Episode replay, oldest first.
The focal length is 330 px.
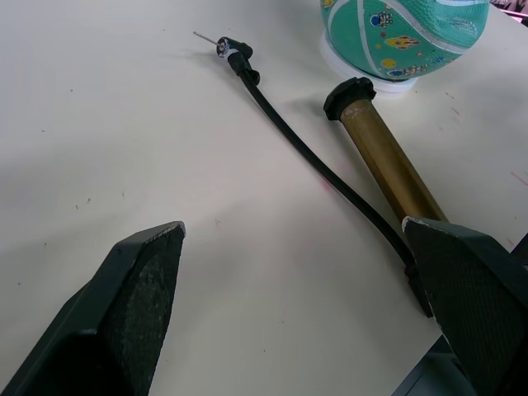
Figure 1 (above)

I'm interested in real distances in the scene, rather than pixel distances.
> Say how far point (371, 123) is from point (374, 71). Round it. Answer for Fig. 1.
That's roughly 4 inches.
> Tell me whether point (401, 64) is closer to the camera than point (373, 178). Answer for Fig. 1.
no
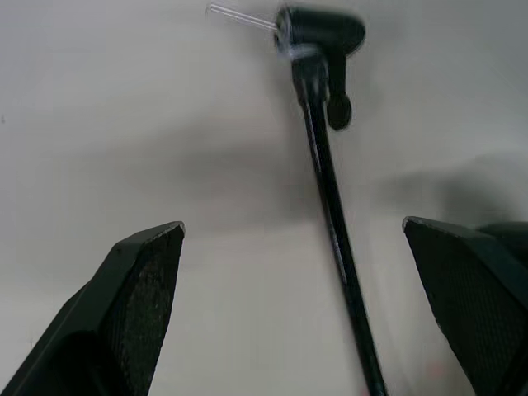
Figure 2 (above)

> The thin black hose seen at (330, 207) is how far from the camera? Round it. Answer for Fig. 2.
Looks like 5 inches.
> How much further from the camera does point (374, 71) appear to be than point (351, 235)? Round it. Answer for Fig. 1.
Point (374, 71) is farther by 4 inches.
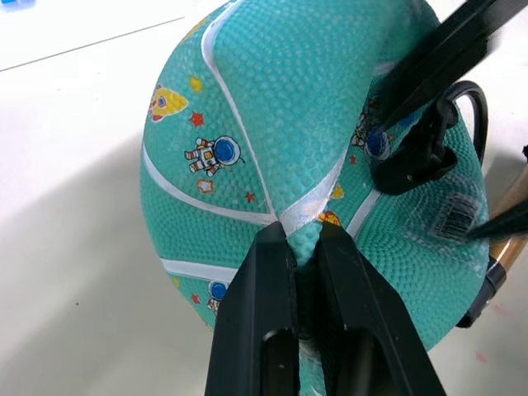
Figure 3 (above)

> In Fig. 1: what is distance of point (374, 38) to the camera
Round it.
Estimated at 11 inches.
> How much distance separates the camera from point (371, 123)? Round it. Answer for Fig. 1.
Roughly 9 inches from the viewpoint.
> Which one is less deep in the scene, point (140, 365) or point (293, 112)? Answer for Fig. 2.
Point (140, 365) sits closer.
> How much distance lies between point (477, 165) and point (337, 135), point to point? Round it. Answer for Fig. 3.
Best guess: 4 inches.
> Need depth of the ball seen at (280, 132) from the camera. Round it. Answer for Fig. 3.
About 3 inches from the camera.
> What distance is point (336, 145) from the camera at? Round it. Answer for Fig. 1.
Maybe 10 inches.
